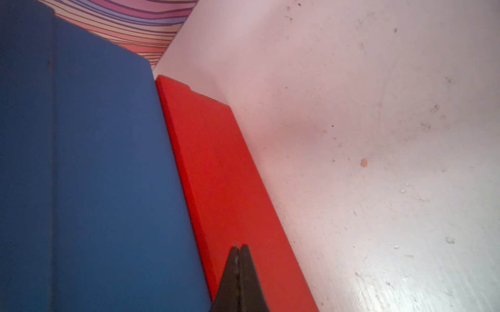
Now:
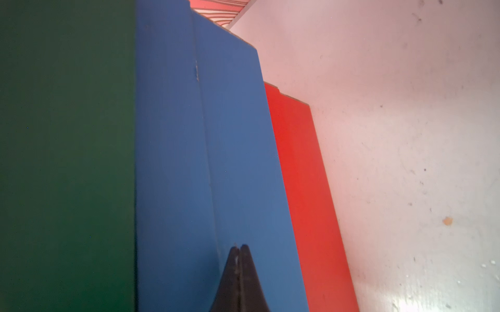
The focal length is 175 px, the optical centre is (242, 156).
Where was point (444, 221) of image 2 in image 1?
[361, 164]
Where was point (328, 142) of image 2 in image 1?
[255, 134]
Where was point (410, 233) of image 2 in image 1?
[343, 188]
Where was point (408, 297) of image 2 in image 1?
[364, 257]
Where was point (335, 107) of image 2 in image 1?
[253, 101]
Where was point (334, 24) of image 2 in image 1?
[235, 39]
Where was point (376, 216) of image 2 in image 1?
[312, 185]
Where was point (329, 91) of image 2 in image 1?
[245, 89]
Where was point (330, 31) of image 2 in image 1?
[234, 44]
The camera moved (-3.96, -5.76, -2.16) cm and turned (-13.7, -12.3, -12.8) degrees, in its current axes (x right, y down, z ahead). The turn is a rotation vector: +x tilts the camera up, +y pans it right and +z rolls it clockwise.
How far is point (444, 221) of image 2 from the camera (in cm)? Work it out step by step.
In image 1: (361, 164)
Lens distortion: small
Corrected for the turn = (361, 164) rotated by (13.7, 12.3, 12.8) degrees = (425, 156)
Parallax in y = 156 - 221 = -65 px
Pixels from centre = 156 - 156 = 0 px
Depth = (focal length × move down - pixels from centre × move ahead) / parallax = (175 × (-5.76) - 0 × (-2.16)) / (-65) = (-1008 - 0) / (-65) = -1008 / (-65) = 15.5 cm
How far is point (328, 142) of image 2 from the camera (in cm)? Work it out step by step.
In image 1: (255, 134)
Lens distortion: small
Corrected for the turn = (255, 134) rotated by (13.7, 12.3, 12.8) degrees = (306, 96)
Parallax in y = 96 - 142 = -46 px
Pixels from centre = 96 - 156 = -60 px
Depth = (focal length × move down - pixels from centre × move ahead) / parallax = (175 × (-5.76) - (-60) × (-2.16)) / (-46) = (-1008 - 129.6) / (-46) = -1137.6 / (-46) = 24.7 cm
